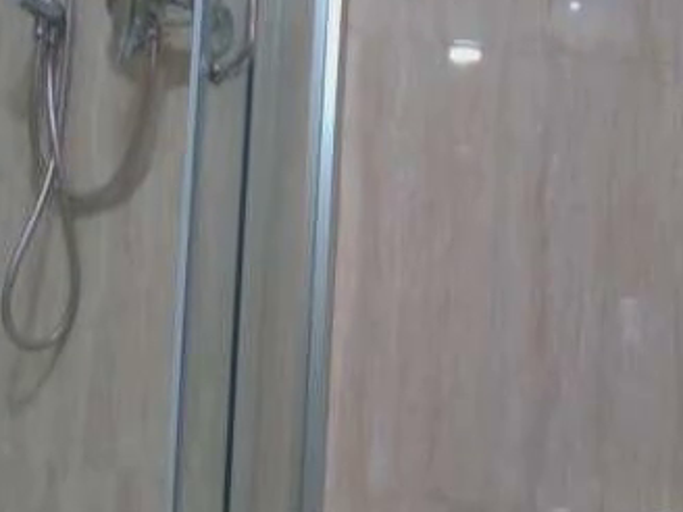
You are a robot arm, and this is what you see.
Input: Compute the depth of the point at (42, 377) in camera coordinates.
(A) 0.714 metres
(B) 0.246 metres
(C) 1.214 metres
(D) 0.419 metres
Output: (C)
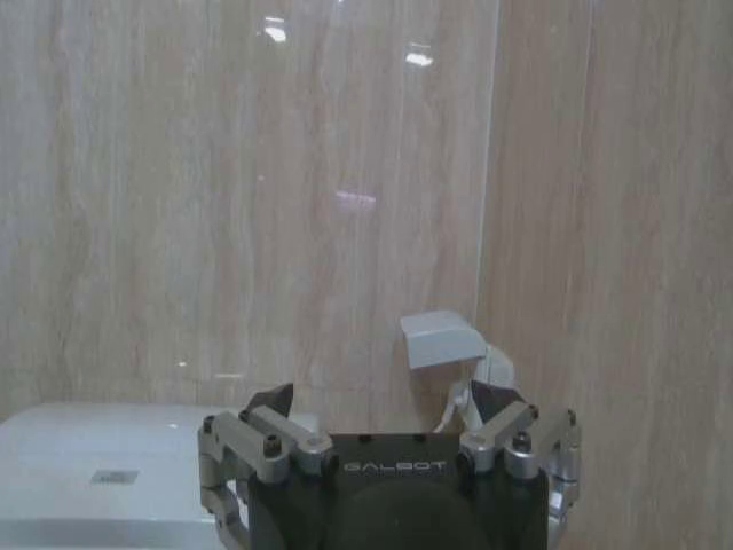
Input: Compute the depth of the point at (652, 142) in camera coordinates.
(A) 0.434 metres
(B) 0.913 metres
(C) 0.300 metres
(D) 0.630 metres
Output: (C)
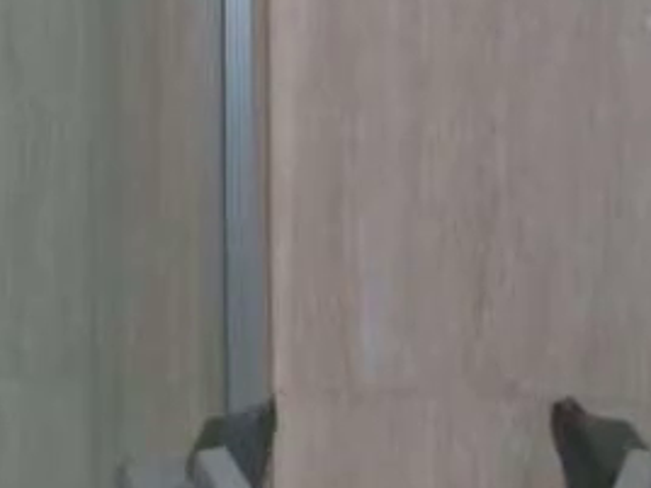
Input: Compute the depth of the point at (392, 146) in camera coordinates.
(A) 0.299 metres
(B) 0.657 metres
Output: (B)
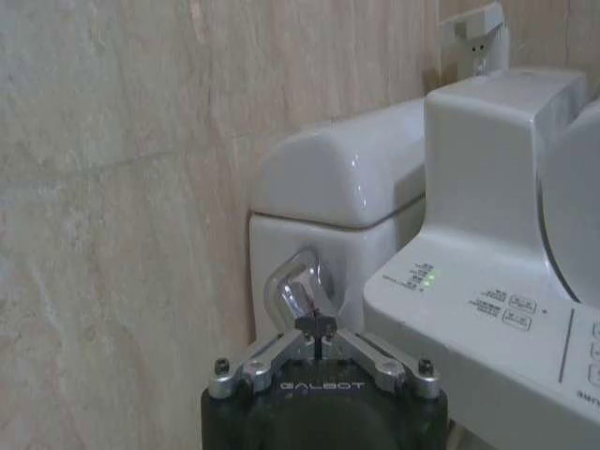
Input: Compute the depth of the point at (423, 341) in camera coordinates.
(A) 0.083 metres
(B) 0.154 metres
Output: (B)
